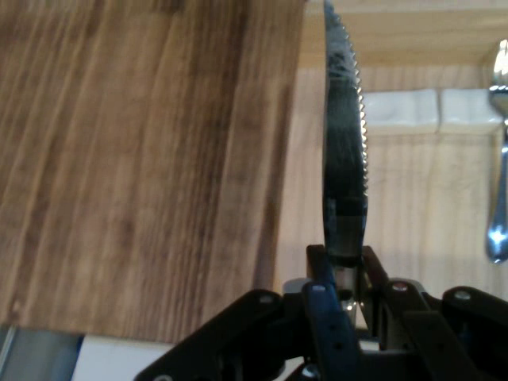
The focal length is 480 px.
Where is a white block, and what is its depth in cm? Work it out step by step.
Location: (394, 113)
Opposite edges: (400, 91), (402, 134)
Size in pixels = √((402 − 400)² + (134 − 91)²) = 43 px
True size ≈ 4.4 cm
Depth = focal length × true size / size in pixels = 480 × 4.4 / 43 = 49.1 cm
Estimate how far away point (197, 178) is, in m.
0.40
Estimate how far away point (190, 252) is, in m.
0.38
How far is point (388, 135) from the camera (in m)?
0.49
